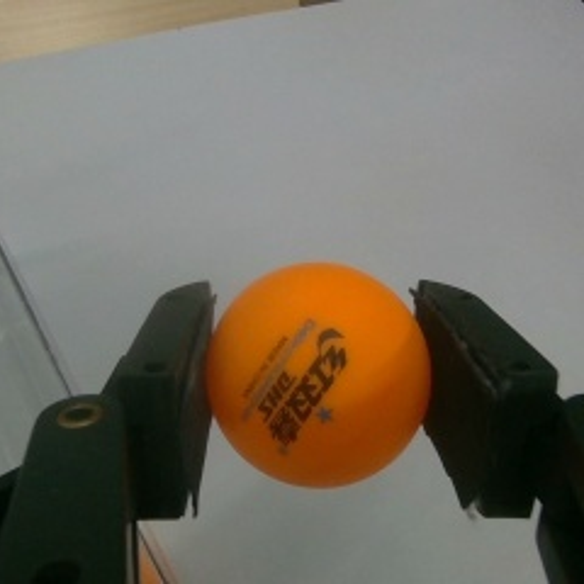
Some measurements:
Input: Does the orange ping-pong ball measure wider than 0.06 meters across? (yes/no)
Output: No
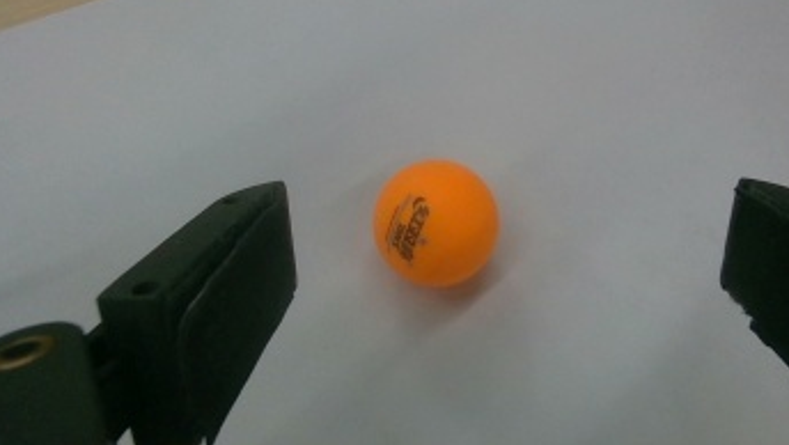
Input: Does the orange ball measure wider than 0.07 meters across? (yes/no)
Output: No
